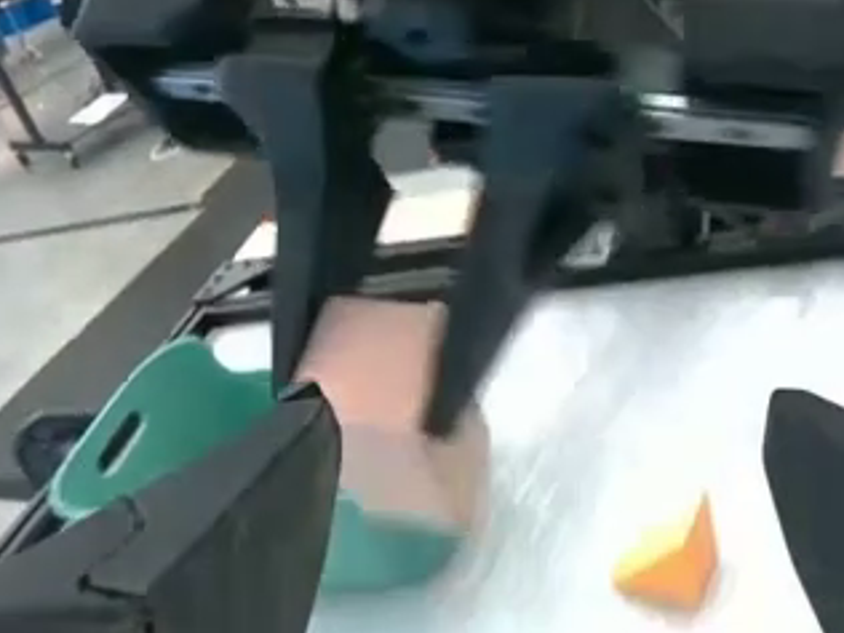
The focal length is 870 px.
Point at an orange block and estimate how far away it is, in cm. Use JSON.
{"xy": [663, 572], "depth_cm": 38.4}
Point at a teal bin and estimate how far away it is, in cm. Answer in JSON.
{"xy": [188, 401], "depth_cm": 53.9}
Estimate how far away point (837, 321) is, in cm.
51.7
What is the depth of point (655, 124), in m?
0.188
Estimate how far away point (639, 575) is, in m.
0.389
